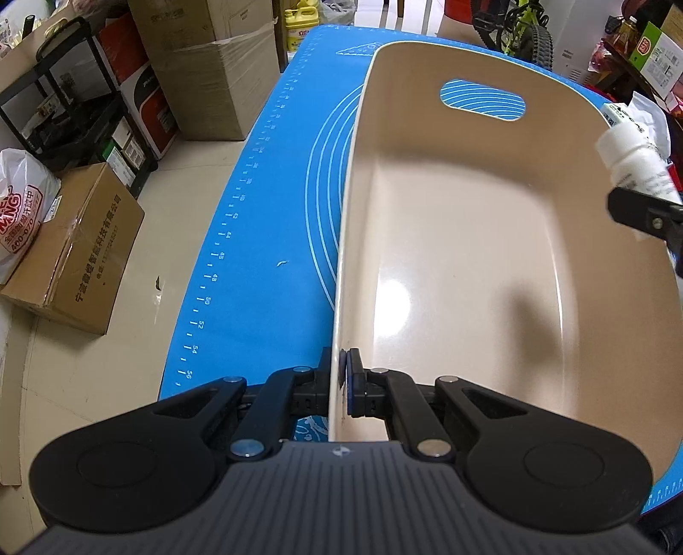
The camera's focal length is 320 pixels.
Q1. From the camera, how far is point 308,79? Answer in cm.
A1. Around 34.5 centimetres.

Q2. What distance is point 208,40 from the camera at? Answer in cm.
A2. Around 57.5 centimetres.

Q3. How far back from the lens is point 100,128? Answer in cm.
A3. Around 58.2 centimetres.

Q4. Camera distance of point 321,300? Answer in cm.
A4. Around 23.1 centimetres.

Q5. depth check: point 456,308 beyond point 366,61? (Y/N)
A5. N.

